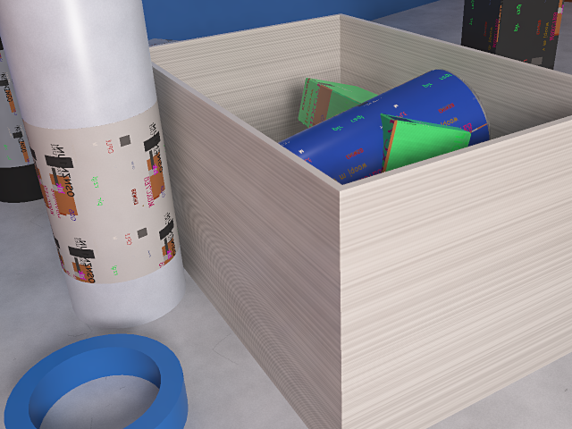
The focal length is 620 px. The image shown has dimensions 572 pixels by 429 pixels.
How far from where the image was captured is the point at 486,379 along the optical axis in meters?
0.372

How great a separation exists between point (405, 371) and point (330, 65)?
1.106 ft

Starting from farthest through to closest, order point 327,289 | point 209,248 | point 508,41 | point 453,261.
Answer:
point 508,41
point 209,248
point 453,261
point 327,289

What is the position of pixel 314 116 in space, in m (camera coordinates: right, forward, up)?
(0.021, 0.470, 0.074)

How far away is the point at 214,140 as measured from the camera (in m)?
0.370

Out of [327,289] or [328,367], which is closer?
[327,289]

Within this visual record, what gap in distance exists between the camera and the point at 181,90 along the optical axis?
1.308 ft

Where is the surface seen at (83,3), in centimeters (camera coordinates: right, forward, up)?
(-11.4, 35.1, 11.9)

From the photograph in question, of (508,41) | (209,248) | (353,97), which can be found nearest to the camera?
(353,97)

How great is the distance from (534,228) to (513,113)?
115 mm

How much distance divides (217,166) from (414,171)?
0.145 m

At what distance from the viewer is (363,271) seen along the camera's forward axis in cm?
28.2

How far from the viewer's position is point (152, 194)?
426 mm

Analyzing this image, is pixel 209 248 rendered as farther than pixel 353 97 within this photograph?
Yes

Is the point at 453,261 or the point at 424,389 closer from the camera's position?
the point at 453,261

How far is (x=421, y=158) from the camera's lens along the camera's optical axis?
333 mm

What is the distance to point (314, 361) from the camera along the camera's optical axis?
12.96 inches

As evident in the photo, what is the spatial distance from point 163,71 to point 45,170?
0.102 m

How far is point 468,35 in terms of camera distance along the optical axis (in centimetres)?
67.1

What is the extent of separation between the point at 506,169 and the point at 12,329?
0.364 metres

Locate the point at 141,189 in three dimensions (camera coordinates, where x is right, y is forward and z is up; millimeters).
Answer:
(-96, 417, 17)

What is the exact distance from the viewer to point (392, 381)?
326 mm

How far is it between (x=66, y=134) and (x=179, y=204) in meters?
0.118
